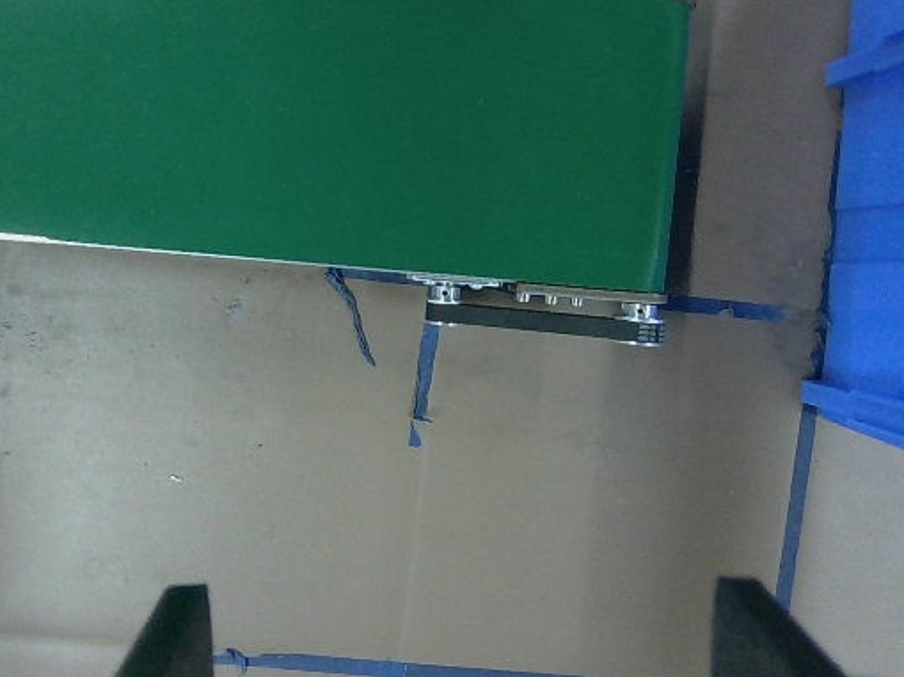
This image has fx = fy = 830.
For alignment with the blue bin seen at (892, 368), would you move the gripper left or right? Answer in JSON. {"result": "right"}
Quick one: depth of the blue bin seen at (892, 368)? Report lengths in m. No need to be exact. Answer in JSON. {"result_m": 0.43}
